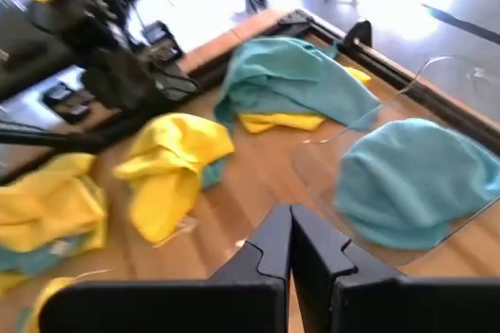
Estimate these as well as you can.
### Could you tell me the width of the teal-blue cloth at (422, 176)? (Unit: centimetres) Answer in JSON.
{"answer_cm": 17.0}

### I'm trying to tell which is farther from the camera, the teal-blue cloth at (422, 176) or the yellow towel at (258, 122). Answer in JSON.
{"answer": "yellow towel"}

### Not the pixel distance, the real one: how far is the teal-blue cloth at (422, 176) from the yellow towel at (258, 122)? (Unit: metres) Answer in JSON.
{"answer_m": 0.271}

